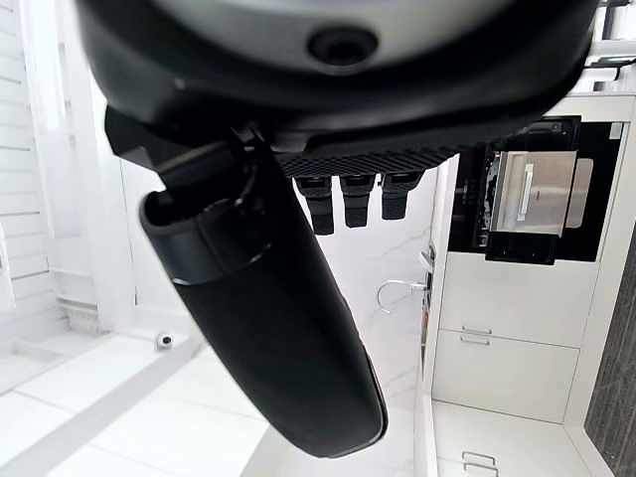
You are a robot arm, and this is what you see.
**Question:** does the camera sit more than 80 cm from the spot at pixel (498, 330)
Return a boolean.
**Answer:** true

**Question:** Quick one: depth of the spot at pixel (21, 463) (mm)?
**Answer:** 1416 mm

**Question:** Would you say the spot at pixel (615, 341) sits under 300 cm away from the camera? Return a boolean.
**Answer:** true

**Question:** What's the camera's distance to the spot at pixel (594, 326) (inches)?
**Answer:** 51.7 in

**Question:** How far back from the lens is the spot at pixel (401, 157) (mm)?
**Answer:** 75 mm

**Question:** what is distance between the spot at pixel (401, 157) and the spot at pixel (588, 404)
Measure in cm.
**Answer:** 195.0 cm

